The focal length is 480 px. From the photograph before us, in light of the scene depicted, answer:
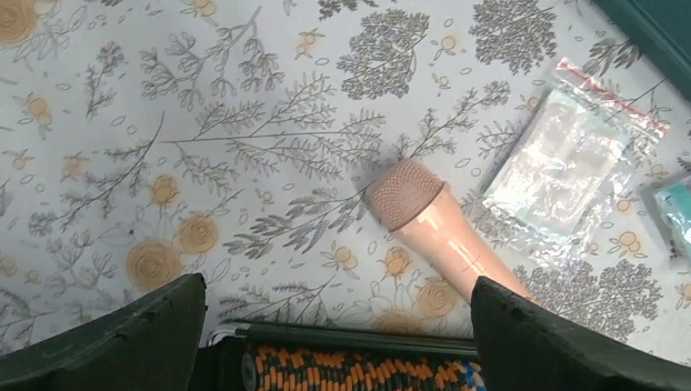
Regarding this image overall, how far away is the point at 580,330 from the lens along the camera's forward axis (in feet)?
0.32

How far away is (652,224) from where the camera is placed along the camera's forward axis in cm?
33.8

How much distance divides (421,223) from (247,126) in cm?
14.0

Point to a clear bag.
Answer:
[569, 169]

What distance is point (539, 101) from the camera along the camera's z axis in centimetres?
33.6

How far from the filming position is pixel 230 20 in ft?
1.10

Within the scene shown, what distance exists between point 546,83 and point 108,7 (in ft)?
1.01

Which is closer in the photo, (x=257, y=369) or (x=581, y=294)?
(x=257, y=369)

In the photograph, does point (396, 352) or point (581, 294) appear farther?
point (581, 294)

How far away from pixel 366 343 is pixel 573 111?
21.2cm

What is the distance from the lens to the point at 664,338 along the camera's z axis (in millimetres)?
339

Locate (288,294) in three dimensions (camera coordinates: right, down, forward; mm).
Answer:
(-41, 72, 340)

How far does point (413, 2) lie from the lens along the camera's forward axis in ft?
1.10

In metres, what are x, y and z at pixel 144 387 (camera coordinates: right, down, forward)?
(-0.044, 0.042, 0.101)

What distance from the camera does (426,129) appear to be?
1.106 feet

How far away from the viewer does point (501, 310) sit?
117mm

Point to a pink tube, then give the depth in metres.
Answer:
(429, 224), 0.294 metres

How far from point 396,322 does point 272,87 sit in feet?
0.62

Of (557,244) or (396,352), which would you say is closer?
(396,352)
